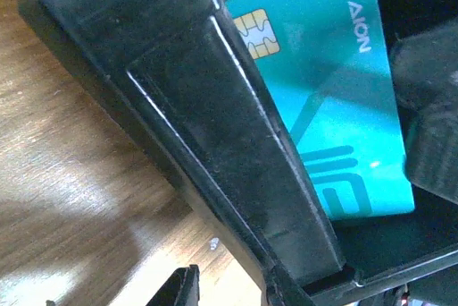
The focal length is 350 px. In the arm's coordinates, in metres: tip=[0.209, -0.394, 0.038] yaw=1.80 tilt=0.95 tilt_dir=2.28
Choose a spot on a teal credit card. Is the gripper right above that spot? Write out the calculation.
Teal credit card: pixel (309, 25)
Where the gripper would land: (164, 267)
Gap right in the image ≈ 0.003 m
Gap up in the image ≈ 0.066 m
Image right, in the arm's axes = (cos(yaw), sin(yaw)) = (cos(1.80), sin(1.80)) = (-0.227, 0.974)
Image up, in the arm's axes = (-sin(yaw), cos(yaw)) = (-0.974, -0.227)
Move = gap right × image right + gap up × image up = 0.003 × (-0.227, 0.974) + 0.066 × (-0.974, -0.227) = (-0.065, -0.012) m
Goal = tip + move = (0.209, -0.394) + (-0.065, -0.012) = (0.144, -0.406) m
Distance to move = √((-0.065)² + (-0.012)²) = 0.066 m
Lined up (within 0.02 m)? 0.066 ≥ 0.02, so no
